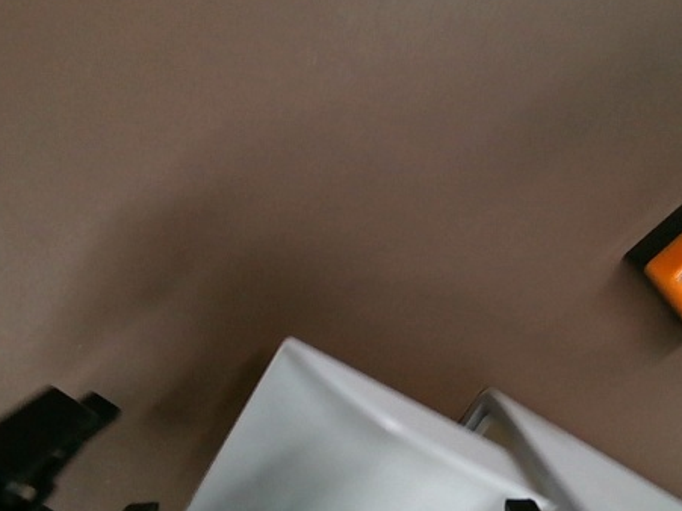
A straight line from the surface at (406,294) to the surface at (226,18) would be 217 mm long.
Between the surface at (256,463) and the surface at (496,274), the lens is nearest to the surface at (256,463).
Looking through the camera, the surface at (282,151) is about 400 mm away.
